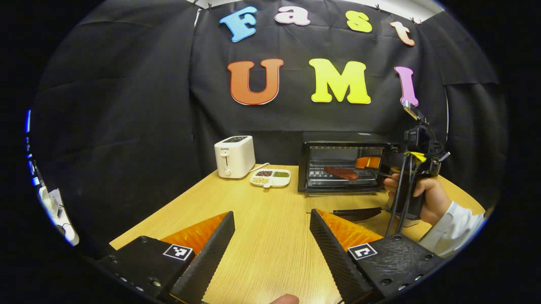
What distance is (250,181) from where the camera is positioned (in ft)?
1.968

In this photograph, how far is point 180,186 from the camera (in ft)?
2.646

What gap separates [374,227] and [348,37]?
42.43 inches

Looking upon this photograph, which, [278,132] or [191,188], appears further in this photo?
[278,132]

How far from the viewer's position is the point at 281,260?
0.250 metres

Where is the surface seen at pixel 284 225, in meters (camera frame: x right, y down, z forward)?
(0.033, 0.209, 0.368)

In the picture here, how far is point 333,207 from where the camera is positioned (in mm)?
424

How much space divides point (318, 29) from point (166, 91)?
0.955m

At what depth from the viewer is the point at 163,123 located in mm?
685

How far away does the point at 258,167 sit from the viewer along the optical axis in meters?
0.762

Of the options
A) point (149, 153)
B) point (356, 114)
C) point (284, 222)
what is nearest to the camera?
point (284, 222)

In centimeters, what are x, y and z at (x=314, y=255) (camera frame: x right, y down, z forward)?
(8.7, 23.9, 25.7)

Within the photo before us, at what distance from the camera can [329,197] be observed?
479 mm

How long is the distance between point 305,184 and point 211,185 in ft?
1.168

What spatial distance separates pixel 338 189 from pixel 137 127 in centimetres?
87.6

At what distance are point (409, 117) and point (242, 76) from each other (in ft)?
3.377

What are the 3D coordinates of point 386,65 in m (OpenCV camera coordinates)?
(0.691, -0.576, 0.640)

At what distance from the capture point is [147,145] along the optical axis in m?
0.614

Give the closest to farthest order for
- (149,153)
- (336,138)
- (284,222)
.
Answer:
(284,222), (336,138), (149,153)

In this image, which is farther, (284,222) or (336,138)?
(336,138)

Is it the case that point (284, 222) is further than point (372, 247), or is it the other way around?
point (284, 222)

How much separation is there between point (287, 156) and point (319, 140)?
14.98 inches

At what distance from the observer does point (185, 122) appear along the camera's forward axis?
2.656 ft
